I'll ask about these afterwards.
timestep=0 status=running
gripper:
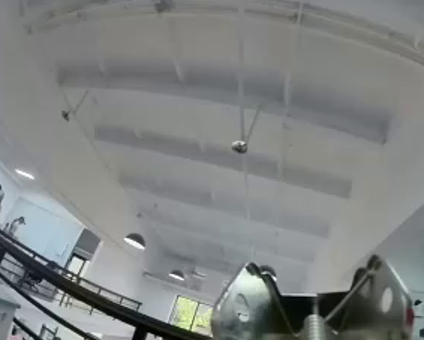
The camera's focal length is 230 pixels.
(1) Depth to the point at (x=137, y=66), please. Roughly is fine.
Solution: 3.6 m
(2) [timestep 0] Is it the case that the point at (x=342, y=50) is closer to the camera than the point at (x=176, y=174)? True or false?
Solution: true
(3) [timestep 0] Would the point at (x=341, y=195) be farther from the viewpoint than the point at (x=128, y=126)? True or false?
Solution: false
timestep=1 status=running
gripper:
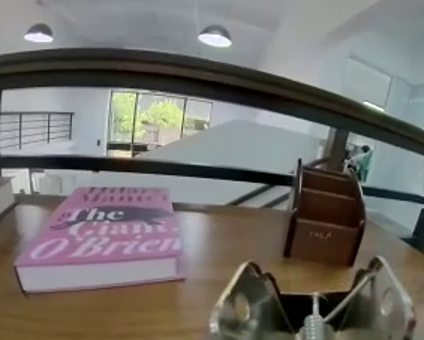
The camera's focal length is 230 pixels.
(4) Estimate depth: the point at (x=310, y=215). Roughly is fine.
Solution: 0.3 m
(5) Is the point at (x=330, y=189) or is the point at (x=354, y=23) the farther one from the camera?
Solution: the point at (x=354, y=23)
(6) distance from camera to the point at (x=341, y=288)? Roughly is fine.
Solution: 0.2 m
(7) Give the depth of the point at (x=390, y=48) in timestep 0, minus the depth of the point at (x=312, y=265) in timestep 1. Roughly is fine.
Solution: 1.4 m
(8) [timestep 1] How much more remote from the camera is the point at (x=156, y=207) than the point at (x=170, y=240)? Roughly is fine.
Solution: 0.1 m
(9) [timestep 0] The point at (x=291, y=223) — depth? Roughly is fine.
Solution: 4.9 m
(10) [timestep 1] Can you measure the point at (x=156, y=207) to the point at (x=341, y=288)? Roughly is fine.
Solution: 0.3 m
